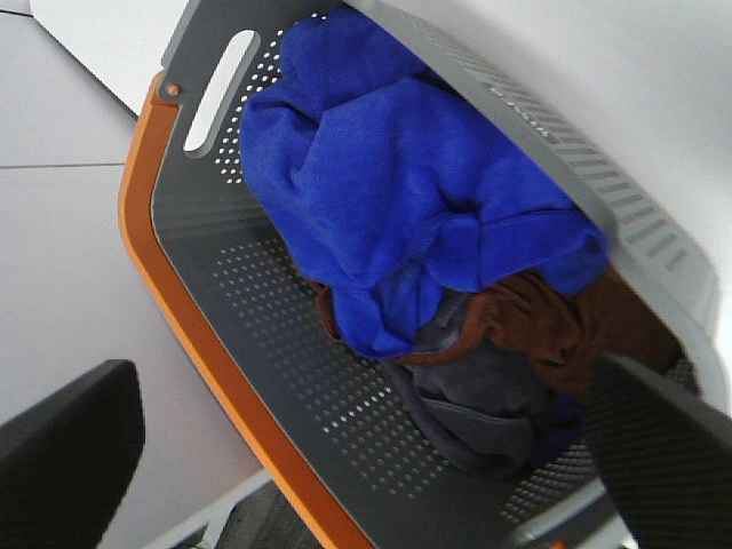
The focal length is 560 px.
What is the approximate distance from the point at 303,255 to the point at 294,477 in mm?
166

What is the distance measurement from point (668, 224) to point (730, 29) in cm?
12.8

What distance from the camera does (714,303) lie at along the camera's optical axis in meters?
0.343

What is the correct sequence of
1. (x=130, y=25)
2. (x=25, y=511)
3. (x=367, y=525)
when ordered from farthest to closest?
1. (x=130, y=25)
2. (x=367, y=525)
3. (x=25, y=511)

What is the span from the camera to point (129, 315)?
47.8 centimetres

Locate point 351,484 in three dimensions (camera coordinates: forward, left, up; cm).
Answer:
(39.5, 0.9, -16.3)

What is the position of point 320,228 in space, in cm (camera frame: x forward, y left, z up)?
(41.4, 3.2, 1.6)

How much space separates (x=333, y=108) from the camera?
383mm

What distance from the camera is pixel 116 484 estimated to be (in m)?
0.109

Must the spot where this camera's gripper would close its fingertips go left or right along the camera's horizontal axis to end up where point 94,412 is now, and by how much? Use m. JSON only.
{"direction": "left", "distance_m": 0.047}

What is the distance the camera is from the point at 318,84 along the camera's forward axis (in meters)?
0.394

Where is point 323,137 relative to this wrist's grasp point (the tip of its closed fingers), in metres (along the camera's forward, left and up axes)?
(0.256, 0.027, 0.106)

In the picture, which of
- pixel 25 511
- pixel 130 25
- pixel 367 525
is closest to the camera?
pixel 25 511

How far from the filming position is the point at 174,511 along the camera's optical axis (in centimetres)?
36.3

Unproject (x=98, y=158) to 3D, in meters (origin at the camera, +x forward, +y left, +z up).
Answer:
(0.632, 0.294, 0.101)

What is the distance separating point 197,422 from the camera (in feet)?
1.380

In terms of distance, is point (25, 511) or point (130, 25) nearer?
point (25, 511)

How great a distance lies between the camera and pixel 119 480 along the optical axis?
0.360 feet

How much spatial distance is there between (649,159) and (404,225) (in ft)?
0.578

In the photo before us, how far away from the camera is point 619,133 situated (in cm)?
40.3

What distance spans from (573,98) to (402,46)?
0.135 m

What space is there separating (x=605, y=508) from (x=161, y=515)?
262 millimetres

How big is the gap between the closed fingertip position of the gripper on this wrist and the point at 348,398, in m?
0.346

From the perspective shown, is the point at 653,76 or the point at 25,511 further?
the point at 653,76

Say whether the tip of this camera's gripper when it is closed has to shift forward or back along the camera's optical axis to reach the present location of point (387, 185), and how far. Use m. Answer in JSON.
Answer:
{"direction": "forward", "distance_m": 0.281}

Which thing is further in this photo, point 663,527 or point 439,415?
point 439,415

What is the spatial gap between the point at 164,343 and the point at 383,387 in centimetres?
18.7
